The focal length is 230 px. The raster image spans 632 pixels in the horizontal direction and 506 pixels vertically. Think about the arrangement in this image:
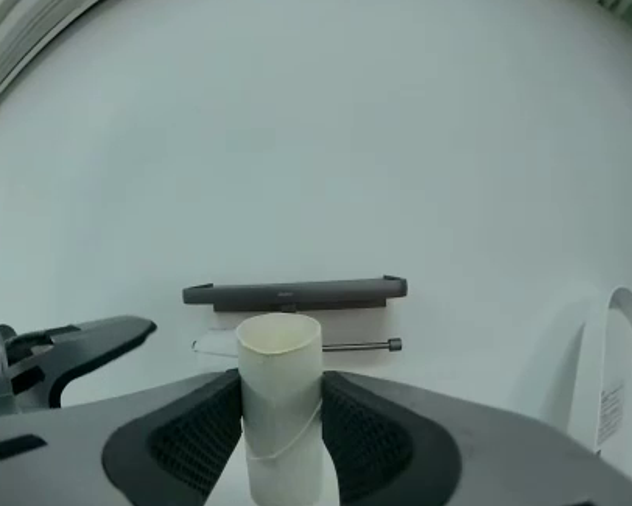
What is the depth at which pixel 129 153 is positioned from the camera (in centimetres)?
43.1

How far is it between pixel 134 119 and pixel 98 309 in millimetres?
483

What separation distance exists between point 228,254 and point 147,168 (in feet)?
0.953

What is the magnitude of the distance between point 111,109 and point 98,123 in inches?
2.15

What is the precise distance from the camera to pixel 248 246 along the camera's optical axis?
0.394 meters

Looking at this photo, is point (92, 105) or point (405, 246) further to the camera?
point (92, 105)

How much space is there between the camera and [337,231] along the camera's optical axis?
1.284 ft

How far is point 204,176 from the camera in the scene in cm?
41.4

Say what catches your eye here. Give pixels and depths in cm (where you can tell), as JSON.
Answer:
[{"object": "holder", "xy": [296, 293], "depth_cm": 27.7}, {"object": "tube", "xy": [280, 399]}]

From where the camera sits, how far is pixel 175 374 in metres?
0.372

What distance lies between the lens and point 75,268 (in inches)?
15.97

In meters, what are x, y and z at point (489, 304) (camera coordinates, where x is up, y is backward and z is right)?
(-0.088, -0.369, 0.306)

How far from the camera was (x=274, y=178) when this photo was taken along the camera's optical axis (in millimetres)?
407

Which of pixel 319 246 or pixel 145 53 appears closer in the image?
pixel 319 246

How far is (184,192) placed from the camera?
412 millimetres

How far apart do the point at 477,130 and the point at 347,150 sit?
10.90 inches

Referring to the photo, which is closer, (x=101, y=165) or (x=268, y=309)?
(x=268, y=309)

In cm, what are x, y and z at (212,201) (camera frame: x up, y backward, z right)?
(9.7, -40.6, -19.2)
